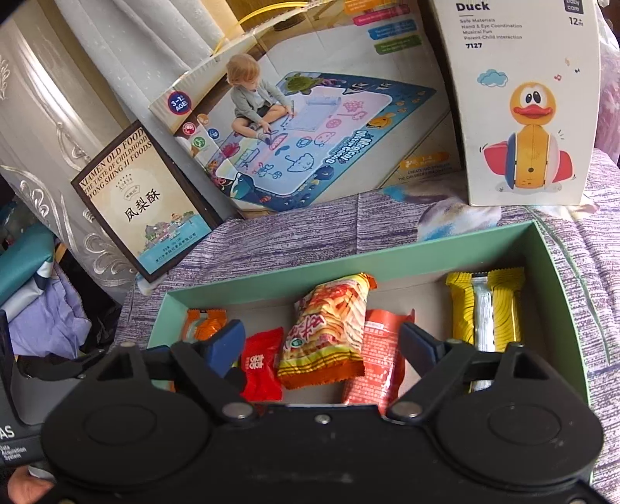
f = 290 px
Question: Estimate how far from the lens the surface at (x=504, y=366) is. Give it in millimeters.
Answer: 66 millimeters

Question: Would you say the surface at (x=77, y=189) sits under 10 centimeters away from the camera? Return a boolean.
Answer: false

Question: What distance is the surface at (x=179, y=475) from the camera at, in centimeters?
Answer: 3.4 centimeters

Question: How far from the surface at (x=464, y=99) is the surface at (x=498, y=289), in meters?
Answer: 0.153 meters

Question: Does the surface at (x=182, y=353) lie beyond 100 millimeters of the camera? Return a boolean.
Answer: false

